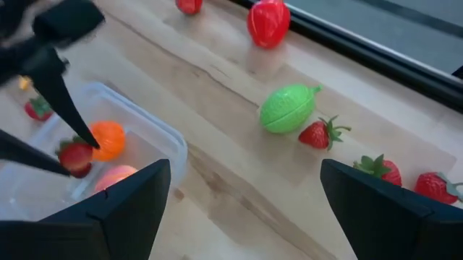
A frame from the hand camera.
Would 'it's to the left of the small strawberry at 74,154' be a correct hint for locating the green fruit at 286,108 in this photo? no
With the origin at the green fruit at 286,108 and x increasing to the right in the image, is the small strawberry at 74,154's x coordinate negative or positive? negative
